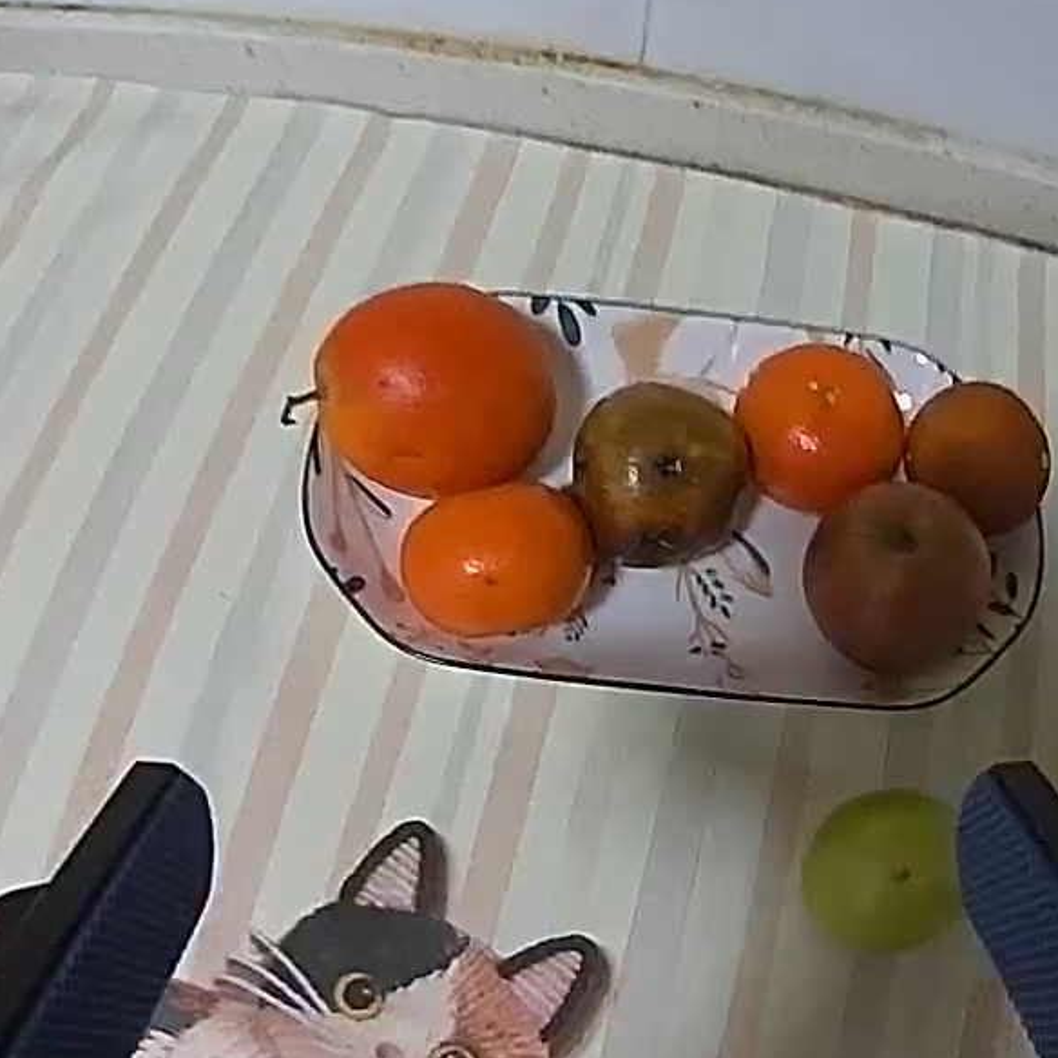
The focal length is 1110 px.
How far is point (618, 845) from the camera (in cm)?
36.3
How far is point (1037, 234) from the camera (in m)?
0.502
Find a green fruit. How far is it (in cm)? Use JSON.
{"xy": [877, 870], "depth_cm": 30.8}
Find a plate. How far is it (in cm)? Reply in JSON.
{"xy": [716, 625], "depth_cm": 39.6}
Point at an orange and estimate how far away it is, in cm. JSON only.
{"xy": [435, 379], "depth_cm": 36.3}
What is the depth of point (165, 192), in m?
0.499
